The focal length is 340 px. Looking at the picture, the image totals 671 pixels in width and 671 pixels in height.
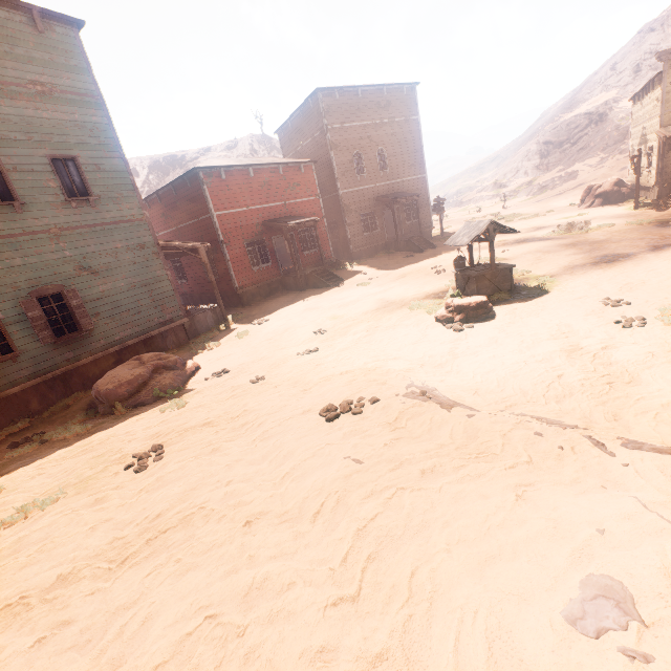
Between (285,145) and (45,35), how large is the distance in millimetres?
19080

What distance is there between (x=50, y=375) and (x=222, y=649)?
11699mm

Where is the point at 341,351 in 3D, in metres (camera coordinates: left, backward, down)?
(-0.16, -9.27, 0.45)

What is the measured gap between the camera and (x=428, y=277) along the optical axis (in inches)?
595

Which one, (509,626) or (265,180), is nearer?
(509,626)

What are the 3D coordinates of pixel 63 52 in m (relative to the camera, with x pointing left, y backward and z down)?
(8.59, -10.59, -8.92)

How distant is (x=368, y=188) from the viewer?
79.0ft

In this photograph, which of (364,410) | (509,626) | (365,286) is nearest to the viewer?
(509,626)

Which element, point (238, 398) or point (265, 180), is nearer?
point (238, 398)

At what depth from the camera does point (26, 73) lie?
9.85 meters

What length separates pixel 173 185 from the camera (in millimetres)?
18031

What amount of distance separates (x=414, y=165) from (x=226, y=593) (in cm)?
2847

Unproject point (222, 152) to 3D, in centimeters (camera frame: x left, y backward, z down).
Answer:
(2045, -6088, -3320)

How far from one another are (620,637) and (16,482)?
757 cm

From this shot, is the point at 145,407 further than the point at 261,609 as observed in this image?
Yes

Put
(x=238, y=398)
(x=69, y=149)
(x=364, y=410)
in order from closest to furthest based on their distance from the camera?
(x=364, y=410) → (x=238, y=398) → (x=69, y=149)

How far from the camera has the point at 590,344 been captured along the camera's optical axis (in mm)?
6703

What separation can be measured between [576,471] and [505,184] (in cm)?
6564

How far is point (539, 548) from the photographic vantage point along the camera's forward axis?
1.58 meters

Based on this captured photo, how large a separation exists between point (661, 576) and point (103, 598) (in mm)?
3254

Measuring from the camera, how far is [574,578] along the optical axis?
1379 millimetres

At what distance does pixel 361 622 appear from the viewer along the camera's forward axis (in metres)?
1.58

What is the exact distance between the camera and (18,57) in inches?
382
